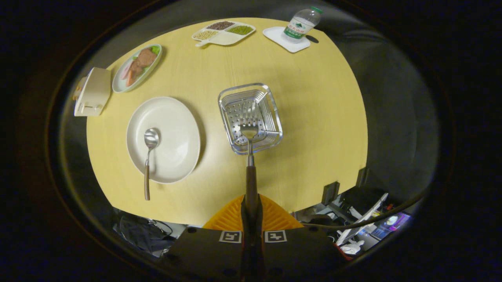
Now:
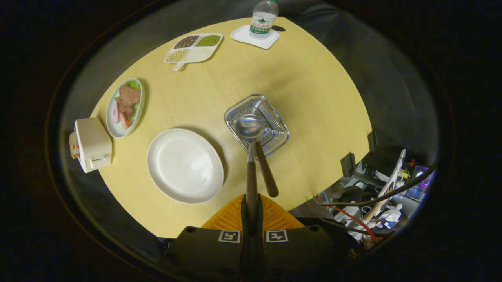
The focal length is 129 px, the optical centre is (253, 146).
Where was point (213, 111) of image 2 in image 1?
[213, 92]
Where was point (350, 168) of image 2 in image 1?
[331, 196]
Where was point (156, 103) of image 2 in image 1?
[165, 70]
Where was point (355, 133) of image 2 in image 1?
[347, 164]
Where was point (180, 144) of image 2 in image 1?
[166, 115]
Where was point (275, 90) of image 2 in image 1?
[283, 92]
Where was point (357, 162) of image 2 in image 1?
[339, 193]
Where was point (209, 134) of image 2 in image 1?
[199, 113]
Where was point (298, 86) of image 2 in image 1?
[308, 96]
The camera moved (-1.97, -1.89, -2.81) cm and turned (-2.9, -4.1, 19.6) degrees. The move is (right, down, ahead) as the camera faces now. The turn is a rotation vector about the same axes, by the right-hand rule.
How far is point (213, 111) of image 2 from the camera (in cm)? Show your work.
Match in image 1: (213, 92)
Lens distortion: too large to triangulate
Estimated depth ≈ 28.2 cm
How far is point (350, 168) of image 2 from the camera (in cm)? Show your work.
Match in image 1: (331, 196)
Lens distortion: too large to triangulate
Estimated depth ≈ 33.3 cm
